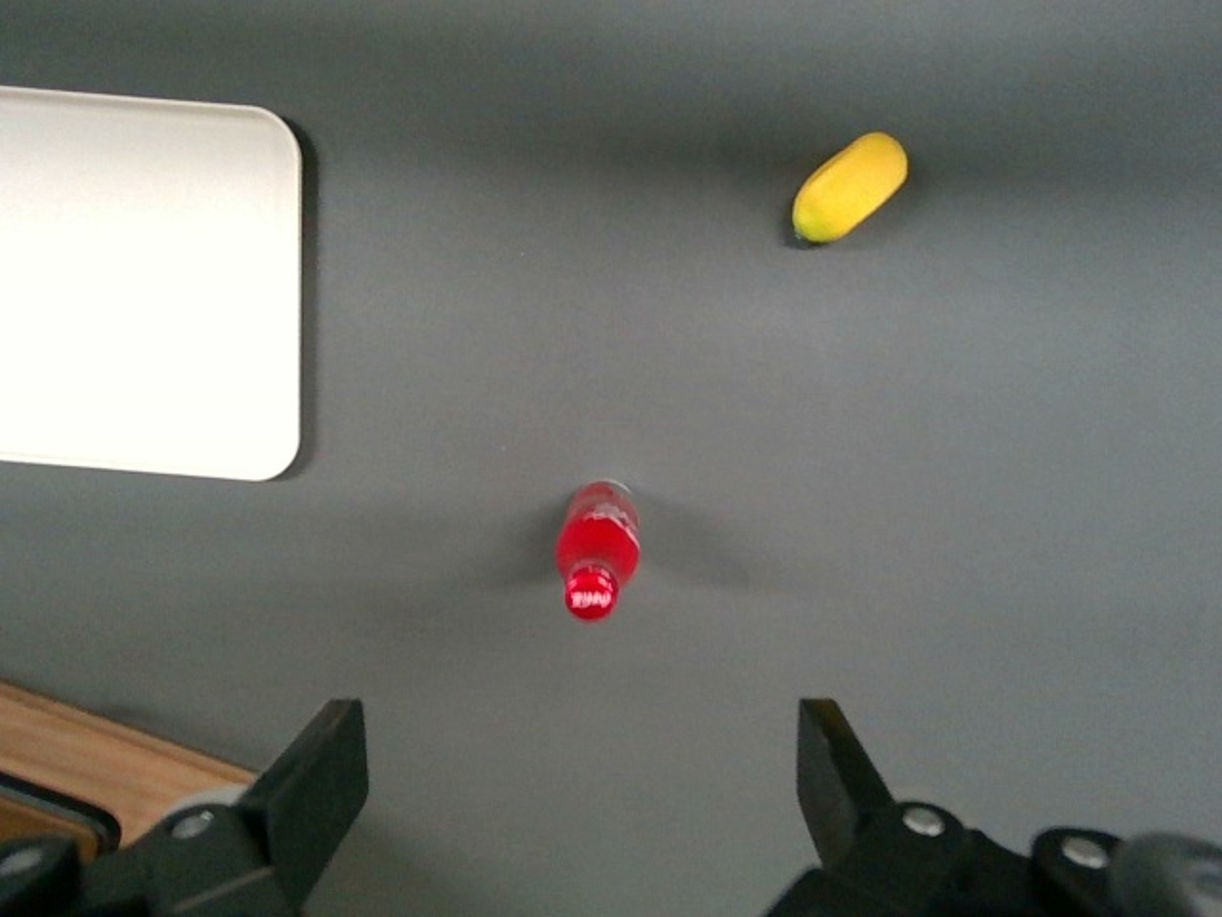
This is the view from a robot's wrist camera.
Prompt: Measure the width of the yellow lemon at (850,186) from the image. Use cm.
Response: about 4.7 cm

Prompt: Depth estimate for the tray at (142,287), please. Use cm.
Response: about 53.8 cm

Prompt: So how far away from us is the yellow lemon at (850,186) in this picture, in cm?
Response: about 48.0 cm

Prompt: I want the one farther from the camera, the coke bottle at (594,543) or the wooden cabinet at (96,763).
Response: the wooden cabinet

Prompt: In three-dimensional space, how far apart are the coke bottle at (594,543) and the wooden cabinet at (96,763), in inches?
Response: about 17.3 in

